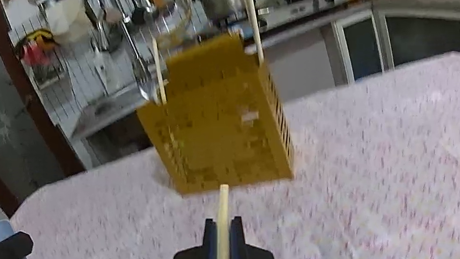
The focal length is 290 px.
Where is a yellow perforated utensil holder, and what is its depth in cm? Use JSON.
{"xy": [219, 127], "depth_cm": 31.0}
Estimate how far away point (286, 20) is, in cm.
112.4
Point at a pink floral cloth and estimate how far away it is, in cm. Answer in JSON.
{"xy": [440, 195], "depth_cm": 20.3}
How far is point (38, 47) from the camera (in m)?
1.182
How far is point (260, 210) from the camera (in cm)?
29.4
